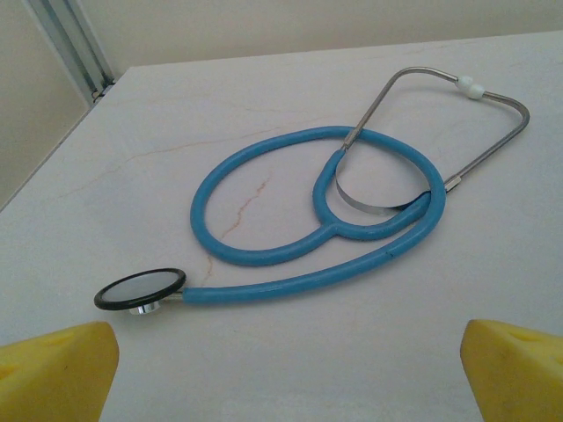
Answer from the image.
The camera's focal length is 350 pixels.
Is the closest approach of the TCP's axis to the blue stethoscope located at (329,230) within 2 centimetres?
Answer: no
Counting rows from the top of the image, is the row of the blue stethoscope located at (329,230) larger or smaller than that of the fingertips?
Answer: smaller
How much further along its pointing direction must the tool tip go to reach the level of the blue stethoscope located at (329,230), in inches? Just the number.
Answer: 4.3
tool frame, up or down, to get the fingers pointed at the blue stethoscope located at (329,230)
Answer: down
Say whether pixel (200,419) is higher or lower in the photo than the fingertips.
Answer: lower
